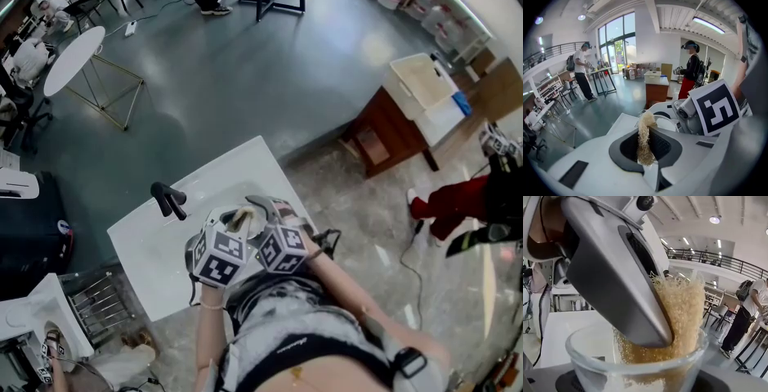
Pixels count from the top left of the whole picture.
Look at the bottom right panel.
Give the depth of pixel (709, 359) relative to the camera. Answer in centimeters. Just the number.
90.1
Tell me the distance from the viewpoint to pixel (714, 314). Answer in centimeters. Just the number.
215.9
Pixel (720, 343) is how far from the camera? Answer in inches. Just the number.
56.7
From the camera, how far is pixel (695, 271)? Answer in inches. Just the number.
209.5
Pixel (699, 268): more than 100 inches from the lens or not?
Yes.
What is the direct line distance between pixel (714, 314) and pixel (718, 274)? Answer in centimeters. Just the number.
350.5
